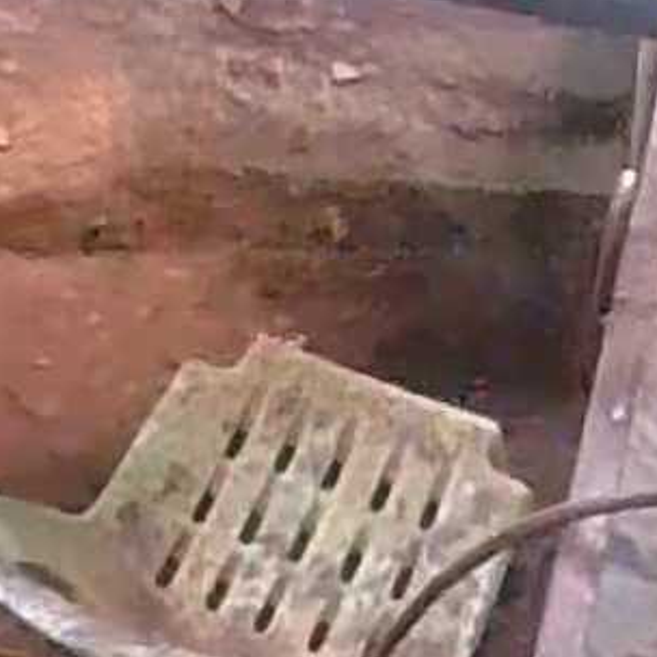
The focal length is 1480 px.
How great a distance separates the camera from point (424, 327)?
72.49 inches

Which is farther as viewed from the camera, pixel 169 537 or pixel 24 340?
pixel 24 340

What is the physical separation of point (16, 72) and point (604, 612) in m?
1.753

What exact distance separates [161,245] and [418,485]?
1.933 feet

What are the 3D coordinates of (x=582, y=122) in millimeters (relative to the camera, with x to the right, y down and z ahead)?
(353, -287, 2027)

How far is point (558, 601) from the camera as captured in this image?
0.475m

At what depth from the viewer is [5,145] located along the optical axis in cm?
201.5

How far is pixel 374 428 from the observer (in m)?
1.539

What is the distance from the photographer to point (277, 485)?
4.973 ft

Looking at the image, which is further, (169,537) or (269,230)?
(269,230)

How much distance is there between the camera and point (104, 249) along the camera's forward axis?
192.5 cm

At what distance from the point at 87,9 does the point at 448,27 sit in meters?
0.519

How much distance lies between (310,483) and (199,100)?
75.3 cm

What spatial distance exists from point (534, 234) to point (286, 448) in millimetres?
556

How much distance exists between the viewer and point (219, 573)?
147.6 cm

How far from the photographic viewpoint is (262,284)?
1.889m

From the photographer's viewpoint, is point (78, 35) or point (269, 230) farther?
point (78, 35)

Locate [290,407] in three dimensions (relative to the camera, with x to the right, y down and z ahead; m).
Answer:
(-0.039, 0.082, 1.553)

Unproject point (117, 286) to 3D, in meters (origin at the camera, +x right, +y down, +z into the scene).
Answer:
(-0.268, -0.055, 1.910)

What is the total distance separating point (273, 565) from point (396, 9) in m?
0.928

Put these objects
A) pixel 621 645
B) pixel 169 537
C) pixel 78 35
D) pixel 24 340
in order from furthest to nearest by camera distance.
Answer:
pixel 78 35 → pixel 24 340 → pixel 169 537 → pixel 621 645

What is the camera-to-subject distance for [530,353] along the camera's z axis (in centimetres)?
181.2

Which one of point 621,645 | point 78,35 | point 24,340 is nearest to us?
point 621,645
